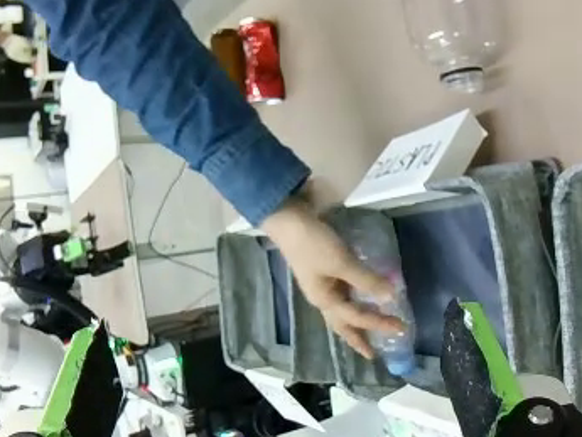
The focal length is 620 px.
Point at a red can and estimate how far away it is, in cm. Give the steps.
Position in the image: (258, 32)
Edges: (257, 19), (266, 103)
Span in pixels = √((266 − 257)² + (103 − 19)²) = 84 px
Actual span ≈ 12.9 cm
Distance from the camera = focal length × actual span / span in pixels = 620 × 12.9 / 84 = 95.2 cm
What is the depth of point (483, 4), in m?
0.541
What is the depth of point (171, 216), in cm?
238.1
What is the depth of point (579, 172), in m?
0.366
